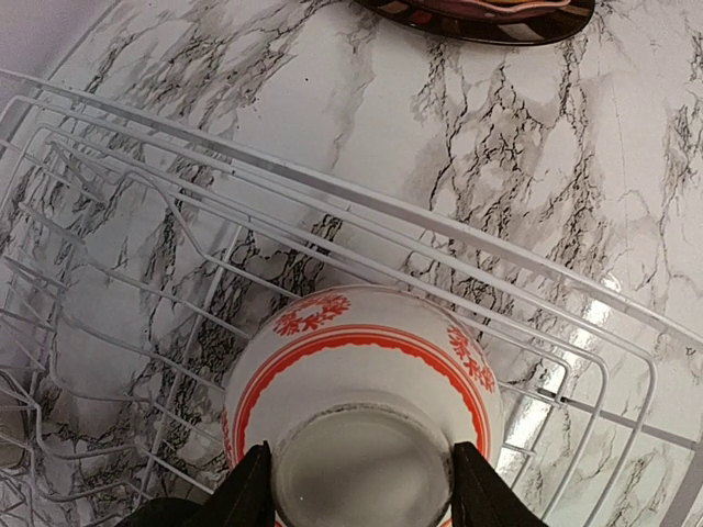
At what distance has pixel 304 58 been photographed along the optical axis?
221mm

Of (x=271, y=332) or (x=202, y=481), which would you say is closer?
(x=271, y=332)

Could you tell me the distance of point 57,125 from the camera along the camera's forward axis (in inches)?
8.96

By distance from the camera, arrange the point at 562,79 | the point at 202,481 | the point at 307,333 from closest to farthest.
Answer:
the point at 307,333
the point at 202,481
the point at 562,79

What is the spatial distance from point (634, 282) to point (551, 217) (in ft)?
0.244

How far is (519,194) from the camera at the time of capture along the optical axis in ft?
0.672

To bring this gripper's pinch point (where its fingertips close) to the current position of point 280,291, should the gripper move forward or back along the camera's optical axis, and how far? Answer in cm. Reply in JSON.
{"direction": "forward", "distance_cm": 11.1}

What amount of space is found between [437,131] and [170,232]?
17.6 cm

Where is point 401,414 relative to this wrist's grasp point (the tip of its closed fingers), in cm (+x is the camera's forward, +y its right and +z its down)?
(-0.8, 0.9, -1.8)

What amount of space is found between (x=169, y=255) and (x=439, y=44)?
22.7cm

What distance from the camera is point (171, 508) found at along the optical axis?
15.9 centimetres

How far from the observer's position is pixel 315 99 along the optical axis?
0.217 m

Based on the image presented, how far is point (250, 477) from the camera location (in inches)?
2.96

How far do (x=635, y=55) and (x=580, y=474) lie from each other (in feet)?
1.076

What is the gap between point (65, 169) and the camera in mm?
222

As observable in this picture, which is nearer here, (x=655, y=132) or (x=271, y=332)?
(x=271, y=332)

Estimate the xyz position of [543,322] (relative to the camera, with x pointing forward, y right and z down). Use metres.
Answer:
(0.196, 0.107, 0.030)

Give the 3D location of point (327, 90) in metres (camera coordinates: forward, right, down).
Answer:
(0.217, -0.019, -0.115)

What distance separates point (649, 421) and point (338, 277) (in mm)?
232

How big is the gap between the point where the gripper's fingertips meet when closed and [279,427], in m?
0.025

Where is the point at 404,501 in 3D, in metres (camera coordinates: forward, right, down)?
(0.083, 0.012, 0.060)

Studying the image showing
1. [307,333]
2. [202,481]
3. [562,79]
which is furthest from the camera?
[562,79]

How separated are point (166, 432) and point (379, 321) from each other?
17.4 cm

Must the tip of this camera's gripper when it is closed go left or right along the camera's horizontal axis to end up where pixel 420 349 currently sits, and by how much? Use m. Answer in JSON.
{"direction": "right", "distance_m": 0.017}

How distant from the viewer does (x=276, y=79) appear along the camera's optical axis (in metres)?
0.220

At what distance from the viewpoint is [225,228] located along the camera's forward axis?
0.209m
